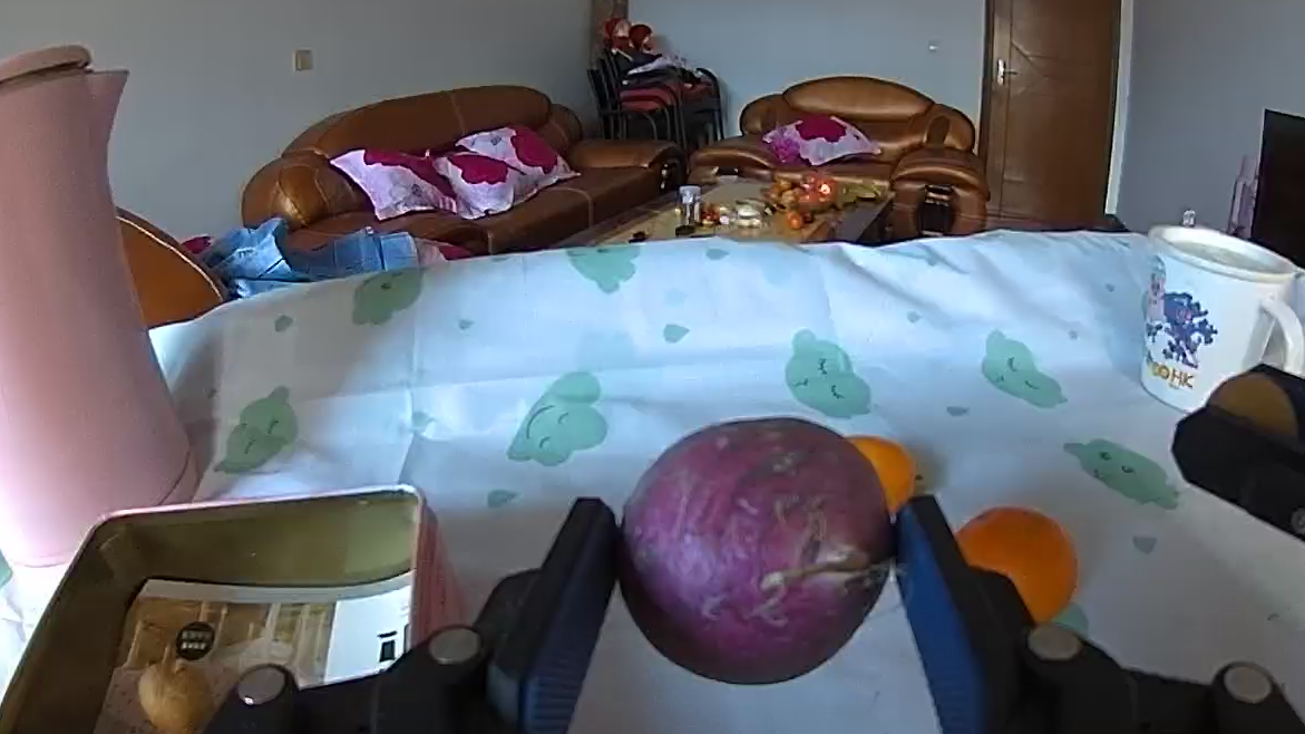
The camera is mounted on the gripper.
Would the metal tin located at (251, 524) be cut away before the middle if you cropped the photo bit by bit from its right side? no
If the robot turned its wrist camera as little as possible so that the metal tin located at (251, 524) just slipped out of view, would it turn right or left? right
